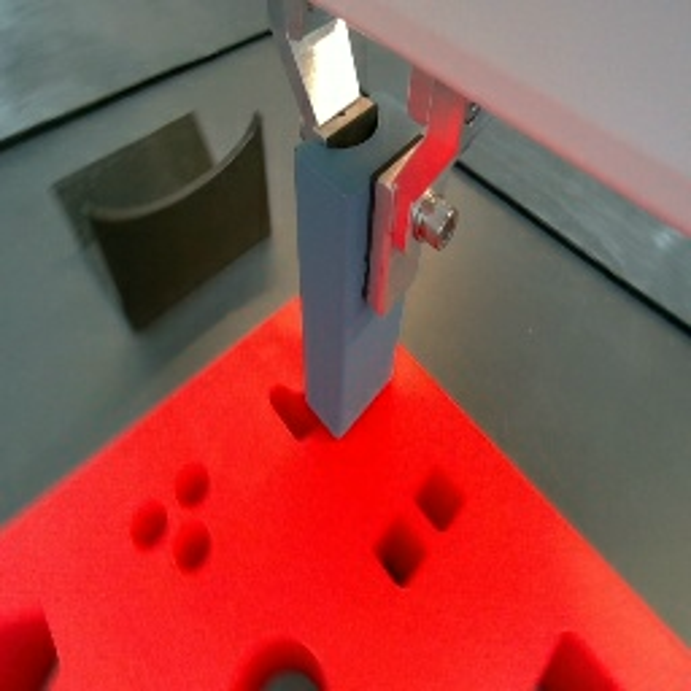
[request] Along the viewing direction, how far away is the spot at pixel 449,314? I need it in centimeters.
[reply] 29.8
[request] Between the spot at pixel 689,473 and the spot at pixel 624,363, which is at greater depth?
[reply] spot at pixel 624,363
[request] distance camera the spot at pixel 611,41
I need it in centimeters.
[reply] 5.8
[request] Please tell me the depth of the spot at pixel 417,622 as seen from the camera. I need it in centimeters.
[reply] 15.6
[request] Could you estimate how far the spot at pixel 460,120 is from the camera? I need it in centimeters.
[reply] 10.0
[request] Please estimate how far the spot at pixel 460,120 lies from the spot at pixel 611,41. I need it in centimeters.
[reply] 4.3
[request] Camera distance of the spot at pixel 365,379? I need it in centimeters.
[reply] 18.4
